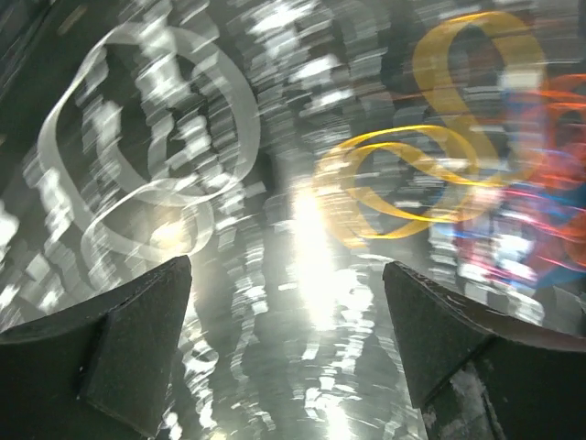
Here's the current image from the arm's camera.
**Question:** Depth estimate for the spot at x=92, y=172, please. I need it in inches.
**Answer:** 11.9 in.

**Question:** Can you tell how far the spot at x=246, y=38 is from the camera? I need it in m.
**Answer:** 0.300 m.

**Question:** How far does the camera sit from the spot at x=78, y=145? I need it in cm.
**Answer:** 29.7 cm.

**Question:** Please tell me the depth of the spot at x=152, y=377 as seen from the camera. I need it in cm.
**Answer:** 10.7 cm.

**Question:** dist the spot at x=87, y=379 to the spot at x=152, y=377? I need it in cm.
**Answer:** 3.8 cm.

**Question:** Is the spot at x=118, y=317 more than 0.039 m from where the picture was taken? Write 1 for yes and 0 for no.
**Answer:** 1

